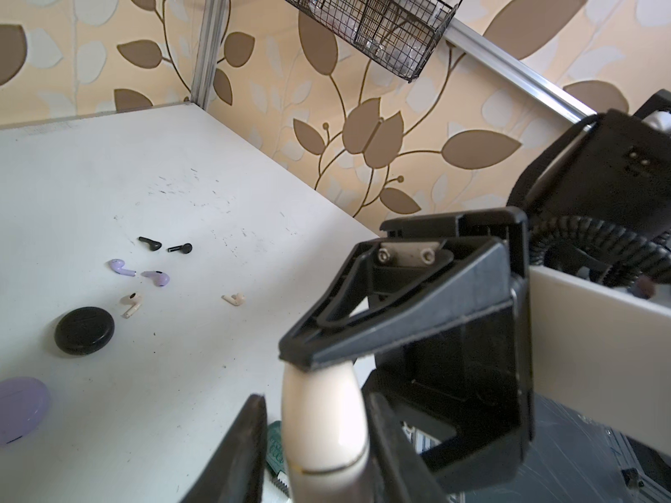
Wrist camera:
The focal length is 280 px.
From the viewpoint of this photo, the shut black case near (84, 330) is 10.7 in away.
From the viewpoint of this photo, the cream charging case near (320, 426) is 2.6 in away.
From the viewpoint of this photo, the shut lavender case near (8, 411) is 8.3 in away.
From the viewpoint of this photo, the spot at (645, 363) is 3.9 in away.
